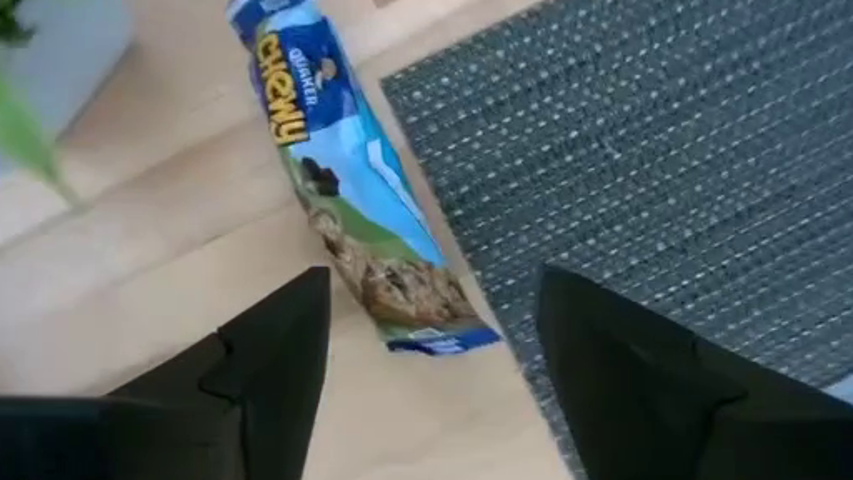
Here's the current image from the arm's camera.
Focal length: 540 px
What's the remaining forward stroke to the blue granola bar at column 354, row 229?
Around 47 mm to go.
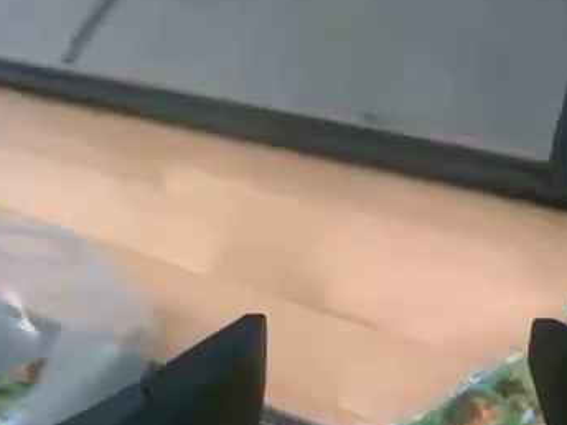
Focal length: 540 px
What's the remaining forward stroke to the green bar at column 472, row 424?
Around 115 mm to go.
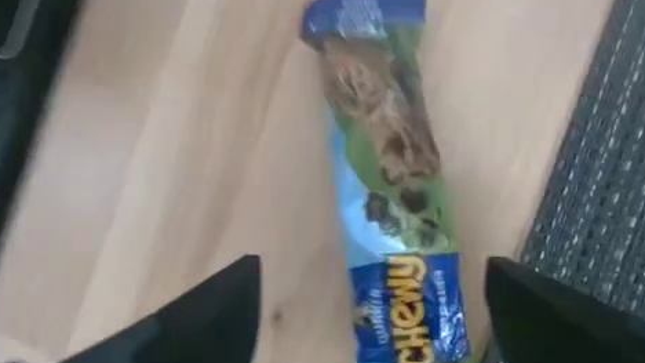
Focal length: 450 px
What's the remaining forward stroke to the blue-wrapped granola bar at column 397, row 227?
Around 23 mm to go.
